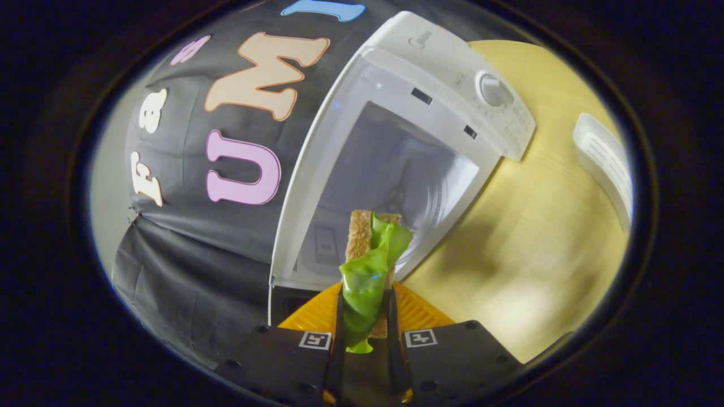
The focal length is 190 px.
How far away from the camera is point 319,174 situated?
0.522ft

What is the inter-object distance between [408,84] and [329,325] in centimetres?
20.8

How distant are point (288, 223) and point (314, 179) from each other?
0.07m

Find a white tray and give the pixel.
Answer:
(608,163)

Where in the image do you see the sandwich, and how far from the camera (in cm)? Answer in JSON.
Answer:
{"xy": [370, 257], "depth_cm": 11.2}

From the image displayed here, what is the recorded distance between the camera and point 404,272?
31.1 centimetres

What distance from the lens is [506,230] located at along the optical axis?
18.8 centimetres

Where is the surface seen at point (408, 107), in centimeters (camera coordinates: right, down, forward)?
(4.3, -10.6, 13.9)

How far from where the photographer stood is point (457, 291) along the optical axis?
0.741 ft

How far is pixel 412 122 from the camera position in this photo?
0.503 feet

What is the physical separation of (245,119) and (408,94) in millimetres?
485

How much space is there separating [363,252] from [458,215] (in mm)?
198

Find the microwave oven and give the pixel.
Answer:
[452, 73]

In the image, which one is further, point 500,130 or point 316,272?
point 316,272

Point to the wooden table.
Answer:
(543, 255)

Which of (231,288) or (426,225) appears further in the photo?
(231,288)

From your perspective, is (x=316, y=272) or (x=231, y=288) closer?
(x=316, y=272)

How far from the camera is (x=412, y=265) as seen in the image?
0.996 ft

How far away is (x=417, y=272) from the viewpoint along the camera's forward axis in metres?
0.31

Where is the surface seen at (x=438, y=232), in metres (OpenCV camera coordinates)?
(0.119, 0.042, 0.264)

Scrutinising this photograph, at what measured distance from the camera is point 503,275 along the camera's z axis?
17.1 centimetres
